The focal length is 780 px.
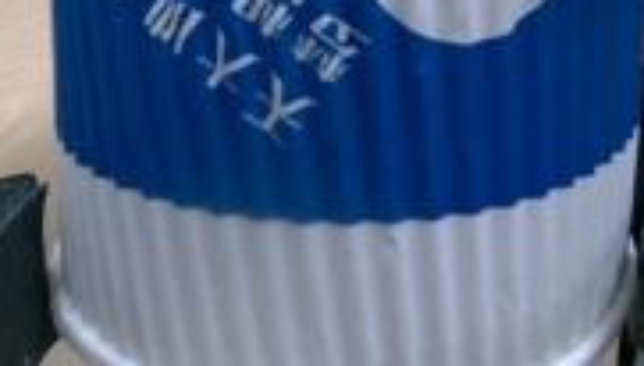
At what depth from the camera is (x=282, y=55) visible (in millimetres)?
71

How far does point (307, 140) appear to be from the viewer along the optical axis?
0.075m

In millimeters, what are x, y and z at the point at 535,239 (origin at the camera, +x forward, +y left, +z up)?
(84, -23, -6)

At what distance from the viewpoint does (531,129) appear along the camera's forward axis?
0.078 m

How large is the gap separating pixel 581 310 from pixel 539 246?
1.3 cm

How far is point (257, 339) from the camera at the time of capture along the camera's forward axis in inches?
3.32

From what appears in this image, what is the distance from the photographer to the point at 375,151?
7.3cm

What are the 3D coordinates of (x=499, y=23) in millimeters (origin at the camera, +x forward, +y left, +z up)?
(66, -15, 14)

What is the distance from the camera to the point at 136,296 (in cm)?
8.9

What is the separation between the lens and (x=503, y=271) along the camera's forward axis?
8.4 cm

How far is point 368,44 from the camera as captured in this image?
66 millimetres

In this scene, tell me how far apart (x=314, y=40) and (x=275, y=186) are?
16mm

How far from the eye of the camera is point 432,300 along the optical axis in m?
0.083

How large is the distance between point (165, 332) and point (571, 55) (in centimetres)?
5.3

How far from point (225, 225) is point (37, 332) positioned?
0.028m

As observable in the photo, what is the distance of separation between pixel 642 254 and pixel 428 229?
3.3 cm

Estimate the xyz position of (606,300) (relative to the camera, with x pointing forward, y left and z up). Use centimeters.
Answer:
(8.5, -3.0, -1.3)

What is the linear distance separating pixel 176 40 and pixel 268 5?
1.1 cm
